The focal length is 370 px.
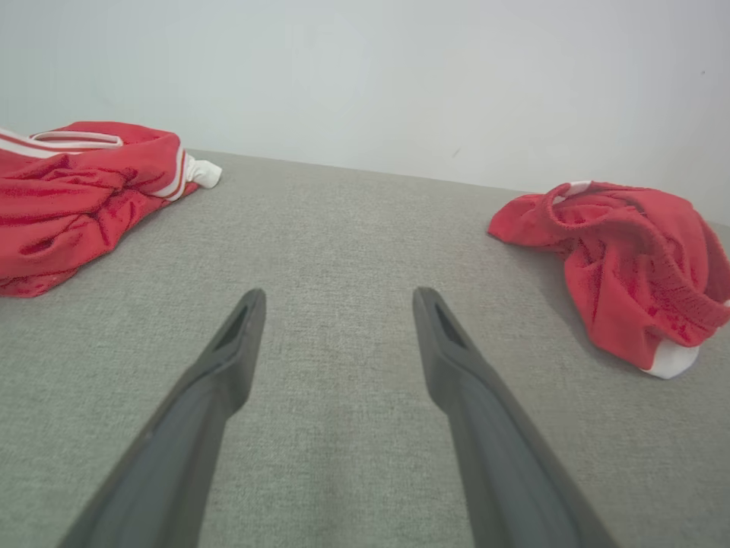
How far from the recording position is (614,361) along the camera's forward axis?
9.82 inches

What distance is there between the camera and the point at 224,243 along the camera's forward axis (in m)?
0.27

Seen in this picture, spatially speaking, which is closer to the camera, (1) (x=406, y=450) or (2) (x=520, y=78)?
(1) (x=406, y=450)

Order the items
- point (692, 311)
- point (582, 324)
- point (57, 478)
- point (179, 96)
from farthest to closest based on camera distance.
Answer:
point (179, 96) > point (582, 324) > point (692, 311) > point (57, 478)

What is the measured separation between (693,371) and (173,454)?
0.33m

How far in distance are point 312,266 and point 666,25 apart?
0.70m

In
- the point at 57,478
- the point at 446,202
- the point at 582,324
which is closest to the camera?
the point at 57,478

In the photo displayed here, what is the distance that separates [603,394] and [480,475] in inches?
8.27

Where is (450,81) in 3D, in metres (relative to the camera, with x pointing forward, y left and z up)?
(0.593, -0.134, 0.302)

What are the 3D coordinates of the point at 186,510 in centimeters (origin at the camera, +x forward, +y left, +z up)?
(5.8, 3.1, -4.1)

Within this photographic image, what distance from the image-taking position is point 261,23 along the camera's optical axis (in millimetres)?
522

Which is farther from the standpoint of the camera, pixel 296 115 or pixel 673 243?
pixel 296 115

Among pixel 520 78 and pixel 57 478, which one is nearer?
pixel 57 478

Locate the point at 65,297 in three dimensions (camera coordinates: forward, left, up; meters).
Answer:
(0.202, 0.180, -0.014)

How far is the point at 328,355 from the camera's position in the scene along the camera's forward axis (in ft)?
0.68

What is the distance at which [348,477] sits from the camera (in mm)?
165

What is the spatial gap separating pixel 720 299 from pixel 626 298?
9.4 cm

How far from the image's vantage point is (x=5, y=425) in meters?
0.15

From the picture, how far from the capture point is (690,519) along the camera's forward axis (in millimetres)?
184

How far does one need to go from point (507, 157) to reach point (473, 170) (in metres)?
0.06

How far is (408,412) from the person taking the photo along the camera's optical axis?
19.2 centimetres

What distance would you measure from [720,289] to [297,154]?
1.823 feet

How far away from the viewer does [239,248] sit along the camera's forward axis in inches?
10.47
